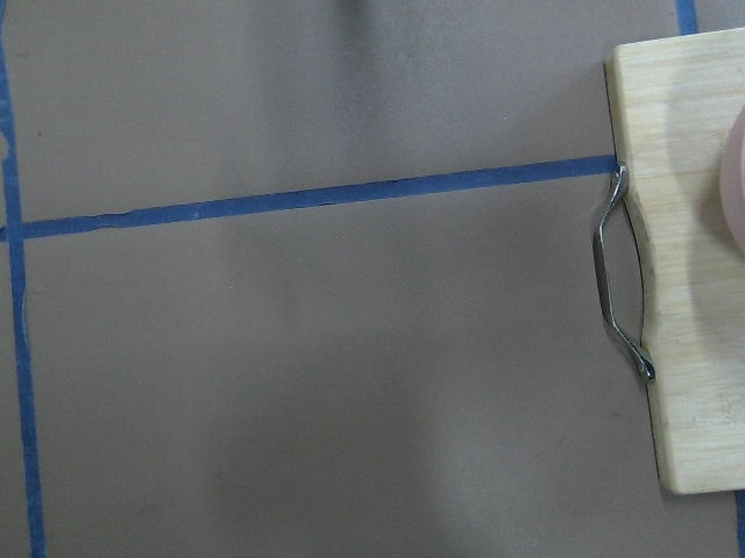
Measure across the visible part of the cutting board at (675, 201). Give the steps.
Real span ≈ 24.0 cm
Endpoints: (675, 37), (675, 492)
Span in pixels = 492 - 37 = 455 px
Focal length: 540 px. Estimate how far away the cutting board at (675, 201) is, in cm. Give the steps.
Depth = focal length · real span / span in pixels = 540 · 24.0 / 455 = 28.5 cm
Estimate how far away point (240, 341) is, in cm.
31.4
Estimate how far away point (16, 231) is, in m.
0.33
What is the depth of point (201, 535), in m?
0.31
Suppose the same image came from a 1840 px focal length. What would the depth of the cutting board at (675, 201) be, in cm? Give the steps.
Depth = focal length · real span / span in pixels = 1840 · 24.0 / 455 = 97.1 cm
